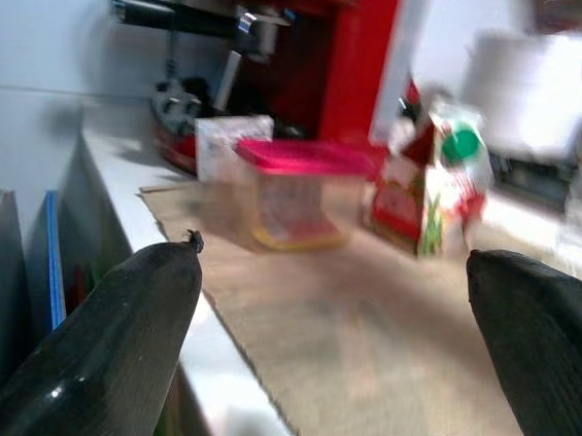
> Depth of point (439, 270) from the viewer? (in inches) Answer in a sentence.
The camera is separated from point (439, 270) by 11.7 inches.
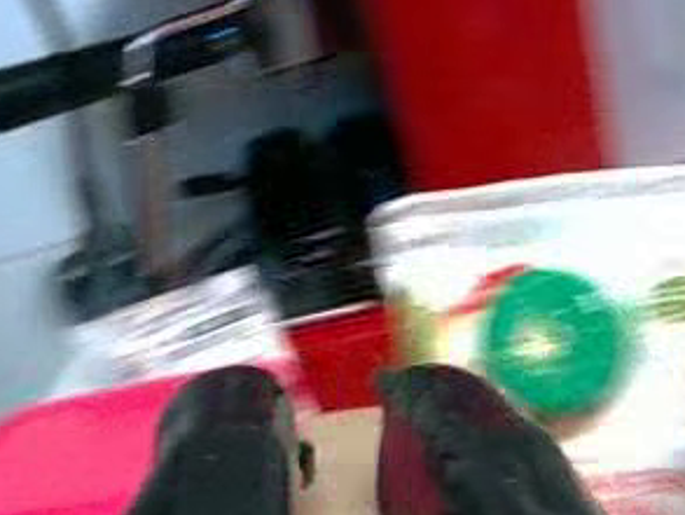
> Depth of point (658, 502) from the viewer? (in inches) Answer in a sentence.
The camera is separated from point (658, 502) by 7.0 inches.
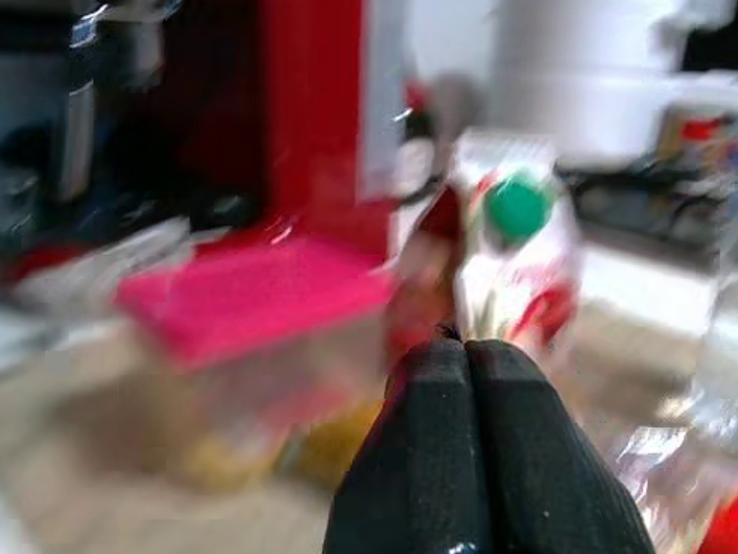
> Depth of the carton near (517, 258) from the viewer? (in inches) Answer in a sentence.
The camera is separated from the carton near (517, 258) by 9.9 inches.
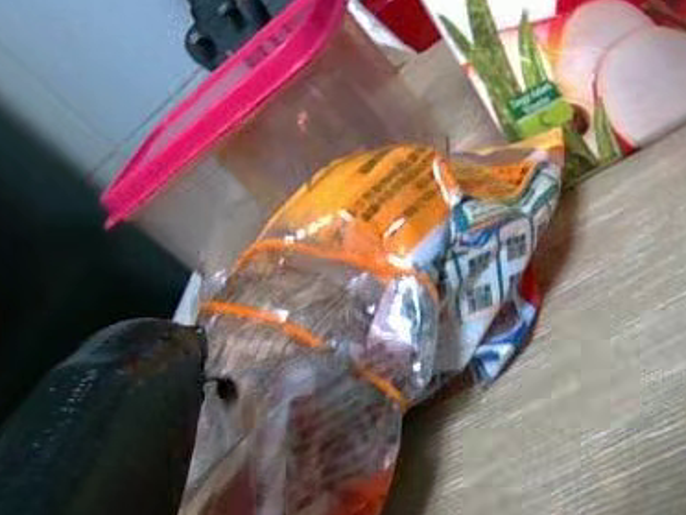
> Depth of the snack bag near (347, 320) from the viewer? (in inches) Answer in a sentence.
The camera is separated from the snack bag near (347, 320) by 5.4 inches.
